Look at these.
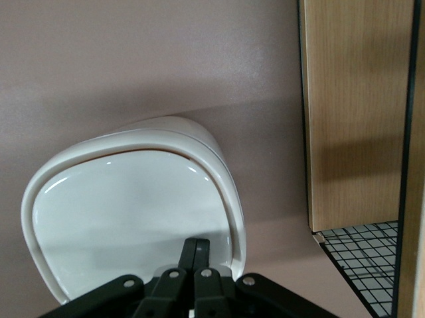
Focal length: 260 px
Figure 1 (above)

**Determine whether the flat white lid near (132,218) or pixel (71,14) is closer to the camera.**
The flat white lid near (132,218)

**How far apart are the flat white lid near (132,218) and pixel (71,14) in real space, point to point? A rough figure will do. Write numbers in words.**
Nine inches

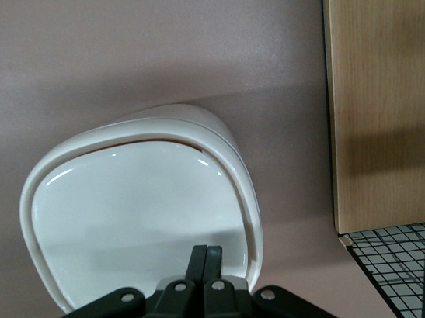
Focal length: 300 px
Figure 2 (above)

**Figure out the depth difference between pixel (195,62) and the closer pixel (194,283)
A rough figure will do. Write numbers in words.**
Seven inches

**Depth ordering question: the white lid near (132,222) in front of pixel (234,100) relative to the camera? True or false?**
True

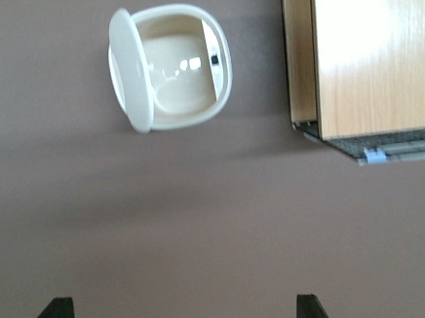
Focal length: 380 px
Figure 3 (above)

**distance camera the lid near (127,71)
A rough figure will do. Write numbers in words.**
Sixteen inches

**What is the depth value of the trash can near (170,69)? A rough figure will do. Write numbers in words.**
Twenty-one inches

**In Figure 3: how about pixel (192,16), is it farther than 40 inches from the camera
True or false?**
False

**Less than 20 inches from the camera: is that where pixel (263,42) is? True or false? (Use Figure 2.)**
True

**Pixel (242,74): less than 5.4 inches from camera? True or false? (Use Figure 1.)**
False

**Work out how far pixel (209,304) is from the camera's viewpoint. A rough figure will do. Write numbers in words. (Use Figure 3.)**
Twenty-four inches

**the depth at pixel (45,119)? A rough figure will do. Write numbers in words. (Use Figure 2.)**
Twelve inches

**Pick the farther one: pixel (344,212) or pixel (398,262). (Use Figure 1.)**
Pixel (344,212)

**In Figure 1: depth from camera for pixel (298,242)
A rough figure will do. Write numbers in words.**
Thirteen inches

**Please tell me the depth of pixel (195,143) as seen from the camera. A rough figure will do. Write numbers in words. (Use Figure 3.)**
Twenty-two inches

